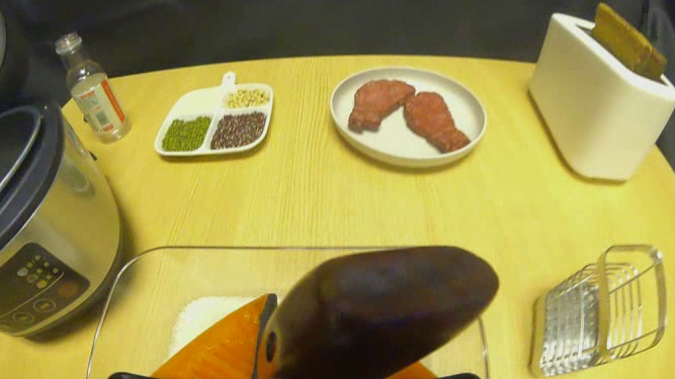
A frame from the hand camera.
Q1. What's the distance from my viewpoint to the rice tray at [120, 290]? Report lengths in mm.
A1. 242

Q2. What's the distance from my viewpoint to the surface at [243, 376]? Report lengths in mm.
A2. 78

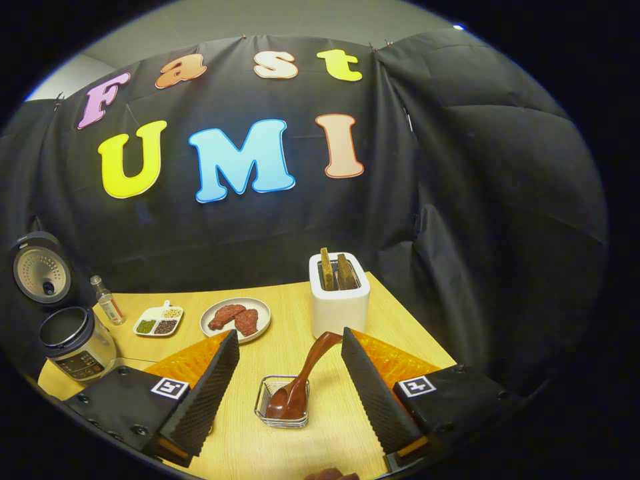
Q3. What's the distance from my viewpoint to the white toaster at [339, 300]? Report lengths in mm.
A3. 409

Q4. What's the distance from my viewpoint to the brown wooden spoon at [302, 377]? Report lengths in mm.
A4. 256

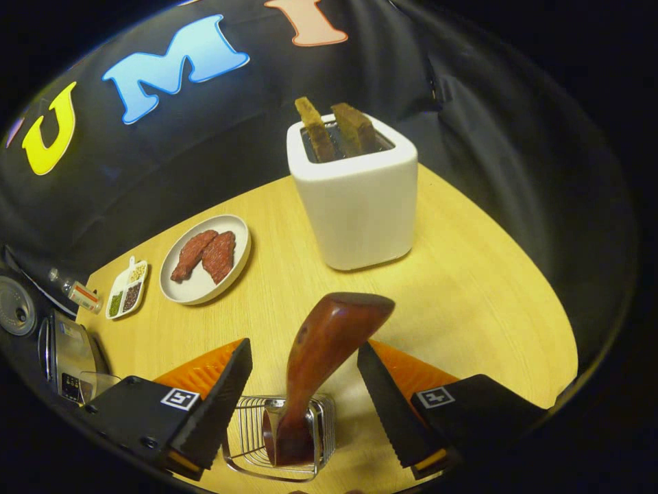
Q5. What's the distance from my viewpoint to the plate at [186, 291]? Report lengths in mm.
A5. 317

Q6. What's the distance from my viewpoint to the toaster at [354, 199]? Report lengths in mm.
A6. 195

